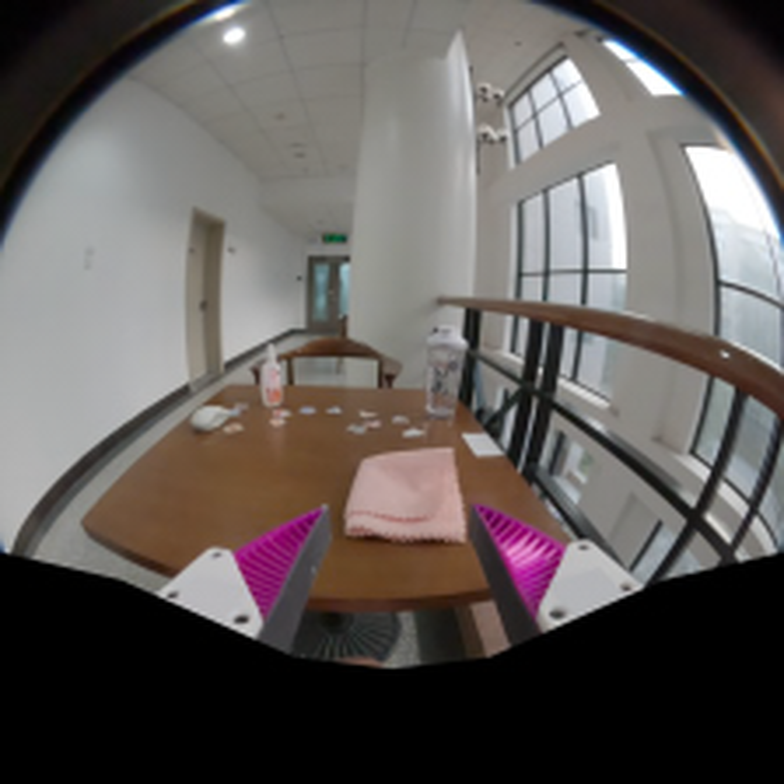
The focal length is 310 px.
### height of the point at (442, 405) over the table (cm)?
The point at (442, 405) is 3.8cm above the table.

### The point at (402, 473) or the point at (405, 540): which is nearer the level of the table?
Of the point at (402, 473) and the point at (405, 540), the point at (405, 540) is lower.

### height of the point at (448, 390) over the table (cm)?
Relative to the table, the height of the point at (448, 390) is 7.8cm.

